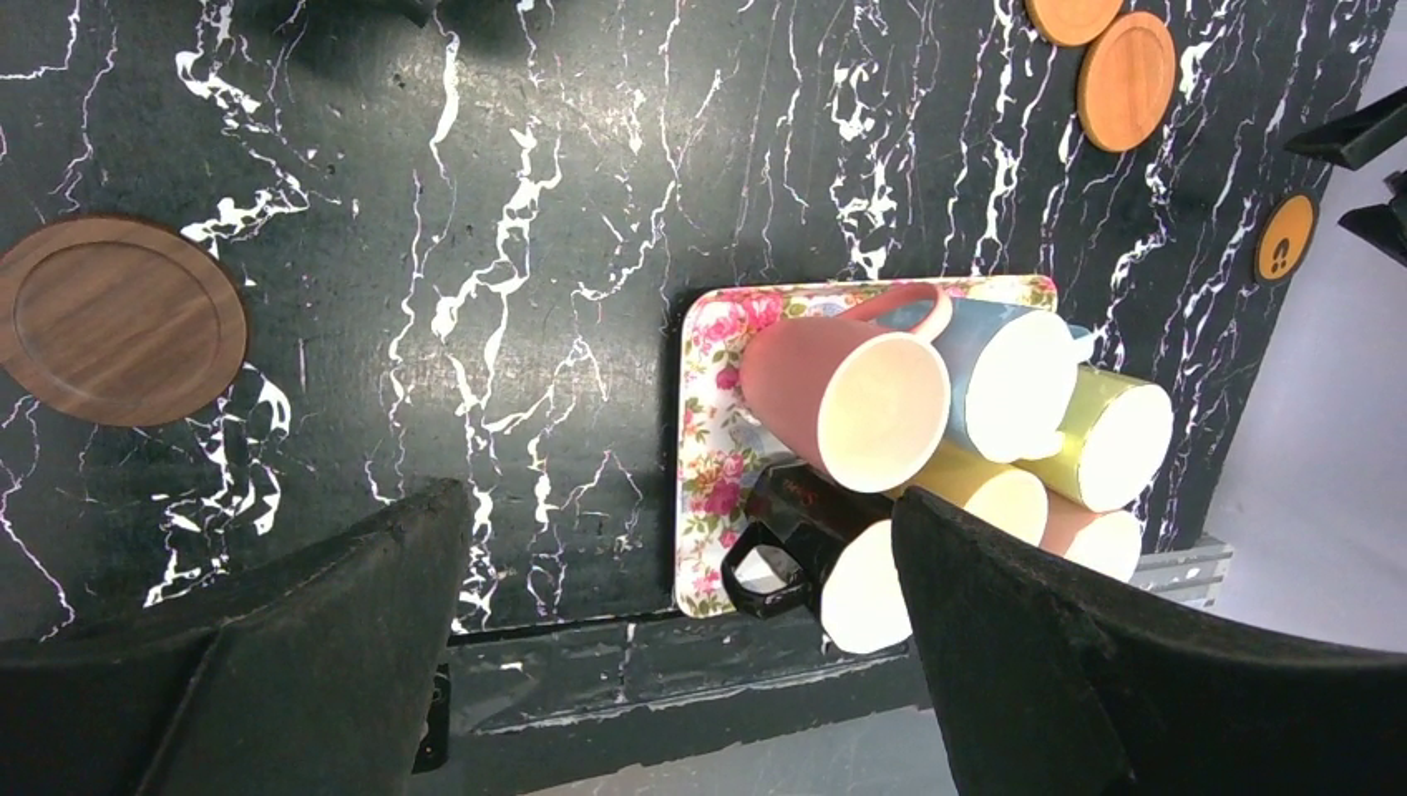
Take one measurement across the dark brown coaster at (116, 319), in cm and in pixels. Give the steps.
True size ≈ 8.9 cm
Edges: (125, 218), (125, 427)
Apparent size = 427 − 218 = 209 px
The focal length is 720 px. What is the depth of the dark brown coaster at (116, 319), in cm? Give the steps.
Depth = focal length × true size / apparent size = 720 × 8.9 / 209 = 30.7 cm
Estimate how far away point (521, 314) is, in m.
0.373
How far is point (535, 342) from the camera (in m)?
0.381
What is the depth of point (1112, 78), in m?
0.484
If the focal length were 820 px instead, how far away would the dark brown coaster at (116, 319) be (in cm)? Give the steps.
Depth = focal length × true size / apparent size = 820 × 8.9 / 209 = 34.9 cm
